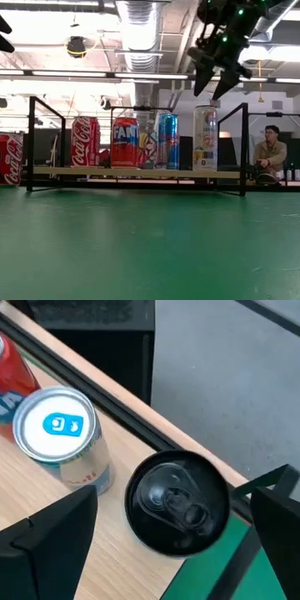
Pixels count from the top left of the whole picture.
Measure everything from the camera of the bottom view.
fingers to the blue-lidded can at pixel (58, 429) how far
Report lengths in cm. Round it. About 10cm
